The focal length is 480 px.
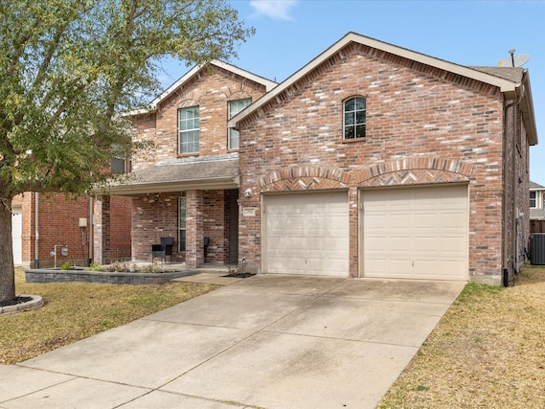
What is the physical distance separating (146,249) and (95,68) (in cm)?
1060

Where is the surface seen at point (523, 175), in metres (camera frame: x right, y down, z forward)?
(8.93, -1.02, 17.25)

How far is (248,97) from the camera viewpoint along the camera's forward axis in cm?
1687

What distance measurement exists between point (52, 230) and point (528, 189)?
1963 cm

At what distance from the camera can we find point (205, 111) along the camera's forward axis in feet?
57.5

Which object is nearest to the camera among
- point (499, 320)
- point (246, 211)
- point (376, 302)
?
point (499, 320)

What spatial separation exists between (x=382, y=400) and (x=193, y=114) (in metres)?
14.5

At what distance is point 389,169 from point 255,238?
4287mm

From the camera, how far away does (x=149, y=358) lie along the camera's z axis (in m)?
7.00

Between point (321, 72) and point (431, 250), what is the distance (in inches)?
218

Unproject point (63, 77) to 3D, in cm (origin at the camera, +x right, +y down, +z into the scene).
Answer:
(-399, -244, 903)

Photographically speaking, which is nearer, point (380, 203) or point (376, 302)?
point (376, 302)

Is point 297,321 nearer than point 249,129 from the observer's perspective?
Yes

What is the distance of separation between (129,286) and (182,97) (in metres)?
8.16

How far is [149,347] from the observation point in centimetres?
757

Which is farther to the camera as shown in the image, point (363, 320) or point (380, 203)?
point (380, 203)

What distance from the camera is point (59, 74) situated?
361 inches

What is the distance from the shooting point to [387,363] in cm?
623

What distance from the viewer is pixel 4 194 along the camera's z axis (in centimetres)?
1048

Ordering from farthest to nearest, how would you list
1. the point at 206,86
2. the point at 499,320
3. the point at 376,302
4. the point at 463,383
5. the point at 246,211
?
the point at 206,86
the point at 246,211
the point at 376,302
the point at 499,320
the point at 463,383

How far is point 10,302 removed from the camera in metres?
10.7

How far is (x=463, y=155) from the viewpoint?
11.2 meters

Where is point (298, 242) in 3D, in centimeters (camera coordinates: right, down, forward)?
(72, 108, 1343)
